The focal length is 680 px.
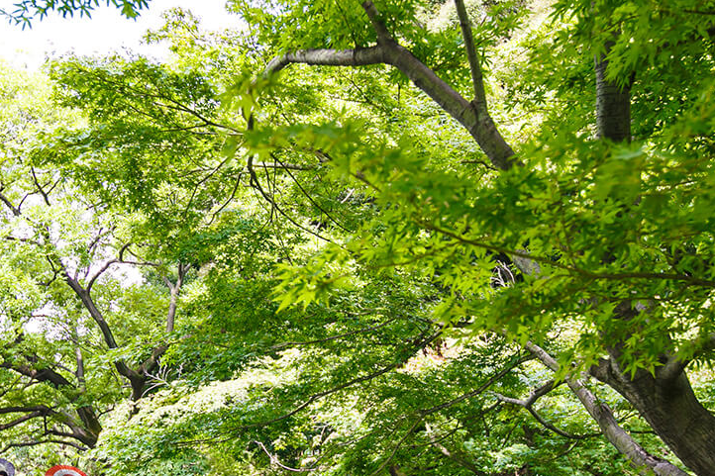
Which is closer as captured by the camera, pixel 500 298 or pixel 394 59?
pixel 500 298

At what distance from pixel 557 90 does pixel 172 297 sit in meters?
8.22

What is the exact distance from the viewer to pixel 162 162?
4659 mm

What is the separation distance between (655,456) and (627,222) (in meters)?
3.41

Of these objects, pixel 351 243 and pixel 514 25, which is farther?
pixel 514 25

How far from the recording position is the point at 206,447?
19.9ft

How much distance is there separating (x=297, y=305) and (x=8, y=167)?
7140 millimetres

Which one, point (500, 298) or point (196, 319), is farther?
point (196, 319)

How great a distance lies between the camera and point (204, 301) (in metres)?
5.13

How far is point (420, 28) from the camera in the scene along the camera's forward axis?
349 cm

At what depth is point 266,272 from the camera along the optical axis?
4785 millimetres

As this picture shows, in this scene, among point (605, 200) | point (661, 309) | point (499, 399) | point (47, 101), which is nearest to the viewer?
point (605, 200)

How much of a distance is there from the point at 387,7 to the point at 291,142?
1.86 m

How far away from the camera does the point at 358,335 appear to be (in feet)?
15.2

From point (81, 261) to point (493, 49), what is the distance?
6.59 metres

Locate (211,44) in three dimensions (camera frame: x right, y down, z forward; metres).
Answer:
(-1.13, -1.50, 5.20)

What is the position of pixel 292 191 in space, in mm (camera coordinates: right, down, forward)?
(-545, -384, 5600)

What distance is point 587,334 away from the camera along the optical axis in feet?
7.94

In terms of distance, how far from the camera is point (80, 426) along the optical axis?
9.85m

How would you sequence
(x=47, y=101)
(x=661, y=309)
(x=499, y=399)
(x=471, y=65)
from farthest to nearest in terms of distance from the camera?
(x=47, y=101), (x=499, y=399), (x=471, y=65), (x=661, y=309)

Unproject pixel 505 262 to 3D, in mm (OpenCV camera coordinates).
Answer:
(1170, 200, 5541)

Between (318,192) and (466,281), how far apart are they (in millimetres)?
3192

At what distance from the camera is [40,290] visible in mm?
8212
